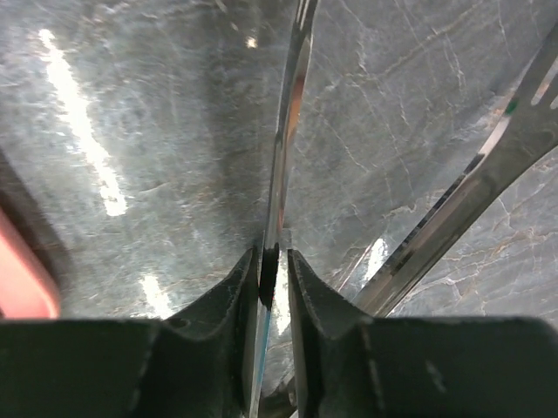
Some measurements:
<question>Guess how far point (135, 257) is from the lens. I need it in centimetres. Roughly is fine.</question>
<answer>14 cm</answer>
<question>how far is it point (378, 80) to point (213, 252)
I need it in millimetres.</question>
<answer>95 mm</answer>
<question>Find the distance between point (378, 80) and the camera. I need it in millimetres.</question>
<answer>121 mm</answer>
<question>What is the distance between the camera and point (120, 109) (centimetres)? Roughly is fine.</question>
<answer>11 cm</answer>
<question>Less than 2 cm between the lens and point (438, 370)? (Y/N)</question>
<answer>N</answer>
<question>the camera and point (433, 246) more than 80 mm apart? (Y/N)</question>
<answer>Y</answer>
